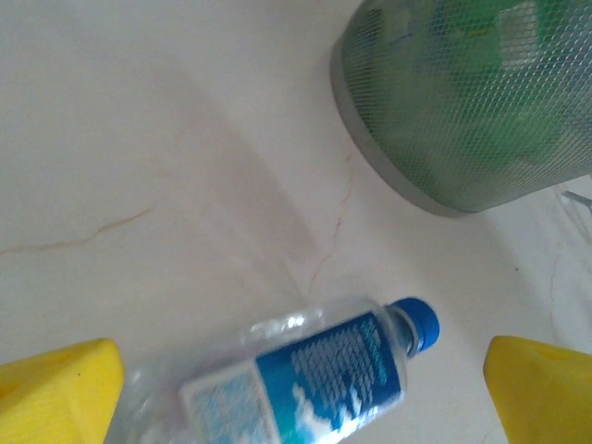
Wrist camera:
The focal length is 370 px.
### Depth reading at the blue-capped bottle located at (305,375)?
I'd estimate 5.5 in.

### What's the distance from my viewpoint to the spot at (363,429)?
Around 8.0 in.

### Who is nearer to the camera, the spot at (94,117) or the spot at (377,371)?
The spot at (377,371) is in front.

